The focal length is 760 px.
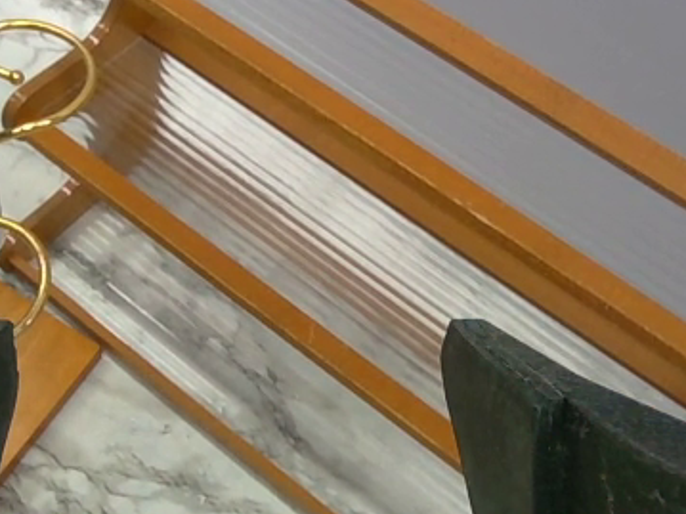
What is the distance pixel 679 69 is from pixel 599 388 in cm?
45.1

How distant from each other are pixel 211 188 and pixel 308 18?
26.9 centimetres

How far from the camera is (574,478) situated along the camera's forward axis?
9.5cm

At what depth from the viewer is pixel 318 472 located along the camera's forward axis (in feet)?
1.861

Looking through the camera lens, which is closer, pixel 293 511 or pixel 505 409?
pixel 505 409

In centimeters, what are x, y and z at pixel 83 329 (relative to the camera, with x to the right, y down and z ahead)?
(-20.3, 5.7, 57.2)

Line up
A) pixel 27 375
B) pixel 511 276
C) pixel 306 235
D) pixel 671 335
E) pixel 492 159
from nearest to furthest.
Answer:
pixel 671 335
pixel 492 159
pixel 511 276
pixel 27 375
pixel 306 235

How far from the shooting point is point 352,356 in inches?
17.81

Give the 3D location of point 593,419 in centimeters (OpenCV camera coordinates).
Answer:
(3.0, 2.0, 9.5)

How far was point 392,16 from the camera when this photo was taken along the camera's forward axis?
1.329 feet

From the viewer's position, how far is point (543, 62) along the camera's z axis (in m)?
0.557

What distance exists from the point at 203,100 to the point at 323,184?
13.7 cm

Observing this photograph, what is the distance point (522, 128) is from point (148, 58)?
0.309 m

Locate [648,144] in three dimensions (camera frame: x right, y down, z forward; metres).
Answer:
(0.150, -0.056, 0.387)

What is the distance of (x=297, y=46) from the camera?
0.455 metres

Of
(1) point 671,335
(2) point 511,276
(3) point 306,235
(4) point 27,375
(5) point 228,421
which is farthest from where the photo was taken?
(3) point 306,235

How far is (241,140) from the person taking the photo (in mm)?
692

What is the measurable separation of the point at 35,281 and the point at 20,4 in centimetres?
34.0

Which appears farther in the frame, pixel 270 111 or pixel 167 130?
pixel 167 130

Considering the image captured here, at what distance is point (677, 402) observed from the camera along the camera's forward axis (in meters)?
0.480

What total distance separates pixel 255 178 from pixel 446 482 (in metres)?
0.308

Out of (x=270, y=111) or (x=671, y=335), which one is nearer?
(x=671, y=335)

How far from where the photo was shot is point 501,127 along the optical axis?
0.415 m
